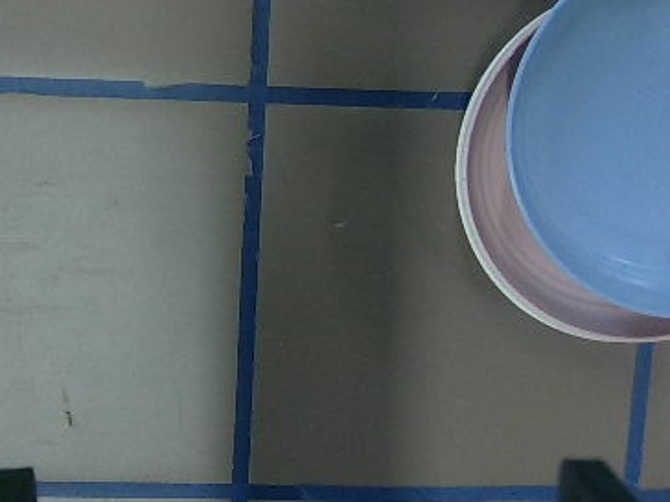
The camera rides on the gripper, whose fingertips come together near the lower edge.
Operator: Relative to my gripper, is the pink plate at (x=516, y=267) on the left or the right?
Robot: right
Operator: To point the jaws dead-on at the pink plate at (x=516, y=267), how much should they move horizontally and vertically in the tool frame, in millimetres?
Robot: 152 right, 31 down
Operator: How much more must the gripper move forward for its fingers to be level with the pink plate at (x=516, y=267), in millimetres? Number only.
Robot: 329
